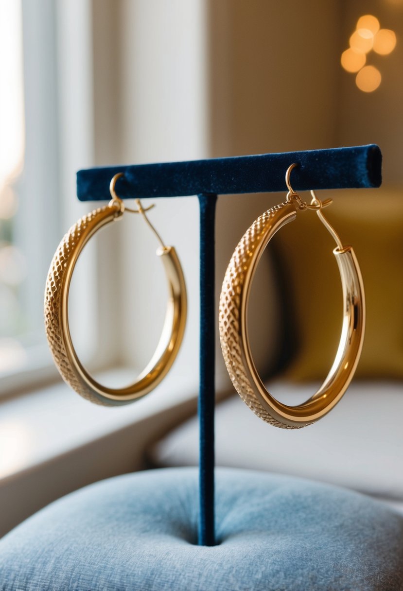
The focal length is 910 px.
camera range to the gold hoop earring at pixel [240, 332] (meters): 0.16
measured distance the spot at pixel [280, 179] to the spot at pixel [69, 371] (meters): 0.06
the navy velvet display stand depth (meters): 0.18
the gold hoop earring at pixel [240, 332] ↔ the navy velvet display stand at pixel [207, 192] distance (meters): 0.03
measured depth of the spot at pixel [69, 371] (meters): 0.18
